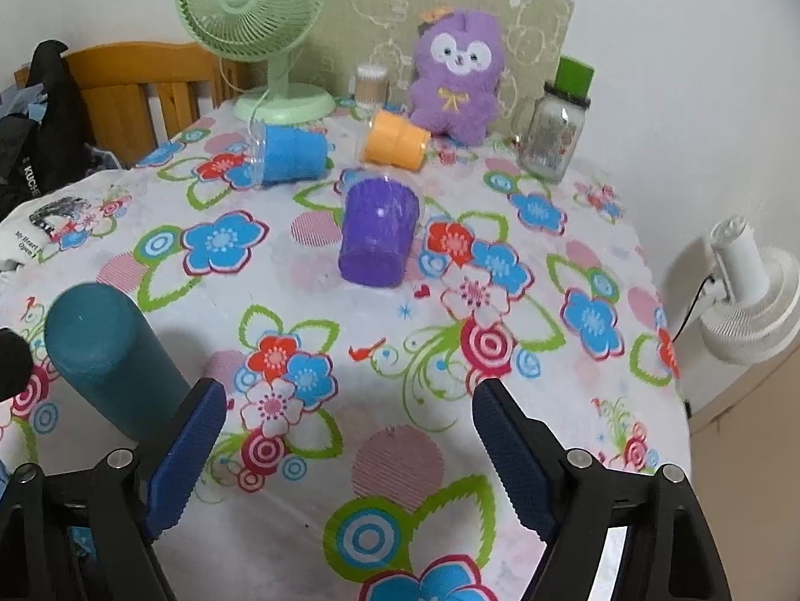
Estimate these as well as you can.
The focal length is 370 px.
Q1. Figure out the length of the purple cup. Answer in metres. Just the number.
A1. 0.092

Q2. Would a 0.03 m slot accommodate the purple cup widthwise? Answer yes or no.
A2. No.

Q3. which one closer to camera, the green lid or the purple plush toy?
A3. green lid

